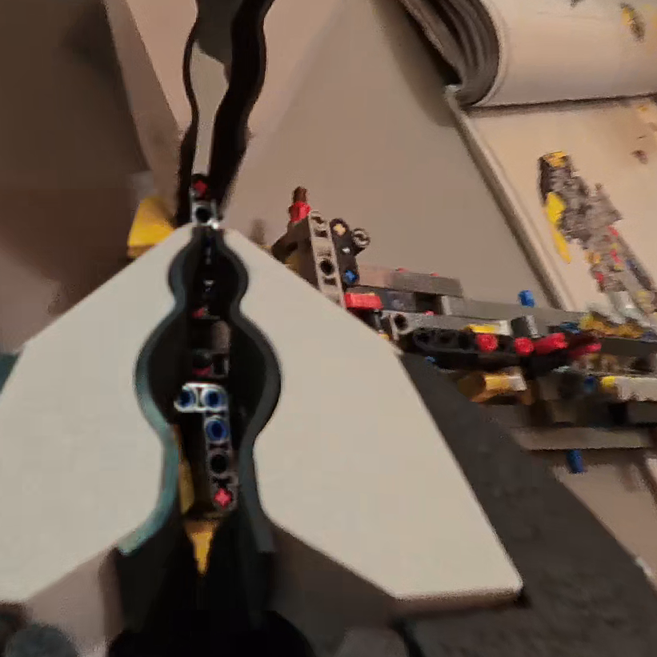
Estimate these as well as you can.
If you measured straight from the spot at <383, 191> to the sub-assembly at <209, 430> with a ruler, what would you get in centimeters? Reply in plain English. About 14.5 cm apart.
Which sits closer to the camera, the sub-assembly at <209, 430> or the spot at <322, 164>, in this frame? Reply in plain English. The sub-assembly at <209, 430> is closer.
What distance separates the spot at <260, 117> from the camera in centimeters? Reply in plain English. The depth is 16.1 cm.
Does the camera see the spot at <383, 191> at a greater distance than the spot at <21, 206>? yes
